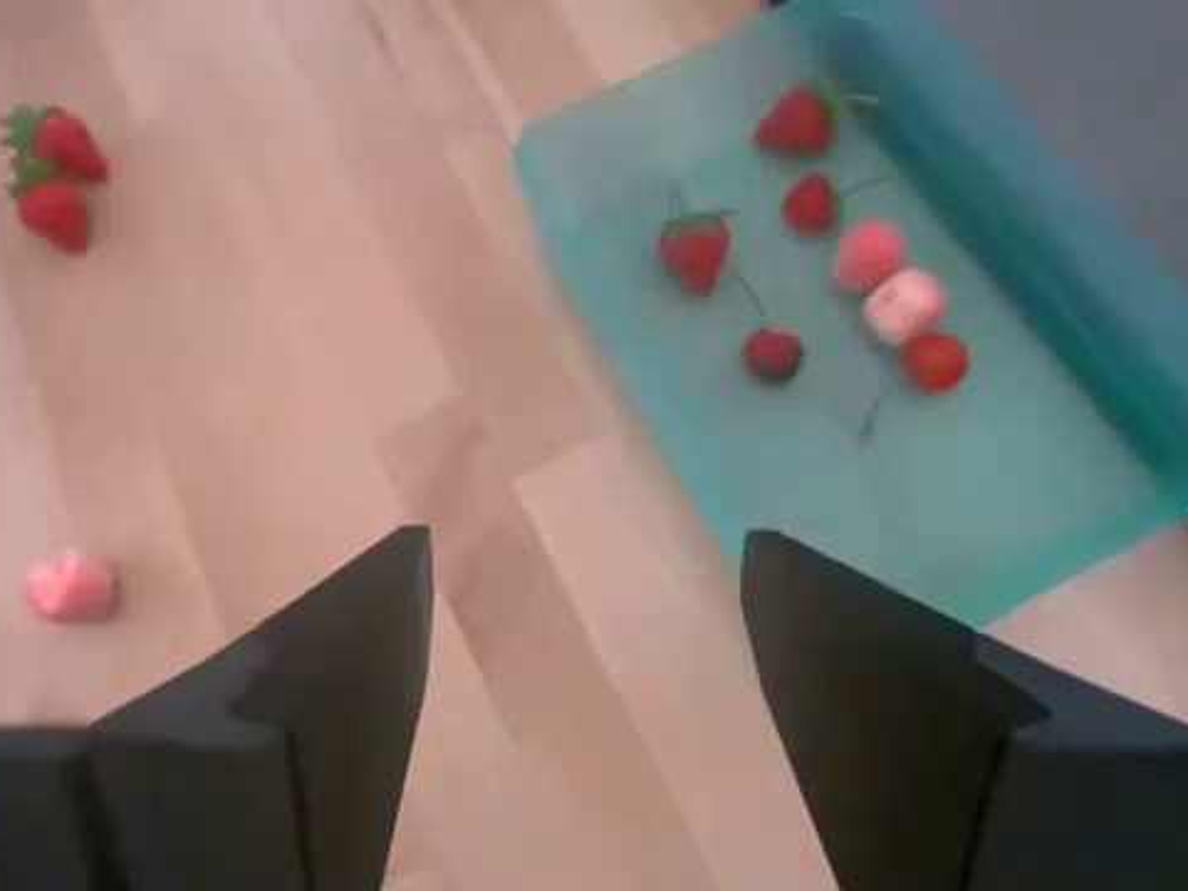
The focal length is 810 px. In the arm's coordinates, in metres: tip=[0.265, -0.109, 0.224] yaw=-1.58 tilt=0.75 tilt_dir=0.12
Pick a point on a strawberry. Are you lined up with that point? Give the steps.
Strawberry: pixel (45, 134)
Going straight down, the gripper lands at: (611, 702)
Gap right in the image ~ -0.281 m
Gap up in the image ~ 0.276 m
Image right, in the arm's axes = (cos(yaw), sin(yaw)) = (cos(-1.58), sin(-1.58)) = (-0.009, -1.000)
Image up, in the arm's axes = (-sin(yaw), cos(yaw)) = (1.000, -0.009)
Move = gap right * image right + gap up * image up = -0.281 * (-0.009, -1.000) + 0.276 * (1.000, -0.009) = (0.279, 0.279) m
Goal = tip + move = (0.265, -0.109) + (0.279, 0.279) = (0.544, 0.170) m
Distance to move = sqrt(0.279**2 + 0.279**2) = 0.395 m
Lined up (within 0.02 m)? 0.395 >= 0.02, so no
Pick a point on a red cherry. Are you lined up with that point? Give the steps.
Red cherry: pixel (931, 355)
Going straight down, the gripper lands at: (611, 702)
Gap right in the image ~ 0.141 m
Gap up in the image ~ 0.138 m
Image right, in the arm's axes = (cos(yaw), sin(yaw)) = (cos(-1.58), sin(-1.58)) = (-0.009, -1.000)
Image up, in the arm's axes = (-sin(yaw), cos(yaw)) = (1.000, -0.009)
Move = gap right * image right + gap up * image up = 0.141 * (-0.009, -1.000) + 0.138 * (1.000, -0.009) = (0.137, -0.142) m
Goal = tip + move = (0.265, -0.109) + (0.137, -0.142) = (0.402, -0.251) m
Distance to move = sqrt(0.137**2 + (-0.142)**2) = 0.197 m
Lined up (within 0.02 m)? 0.197 >= 0.02, so no
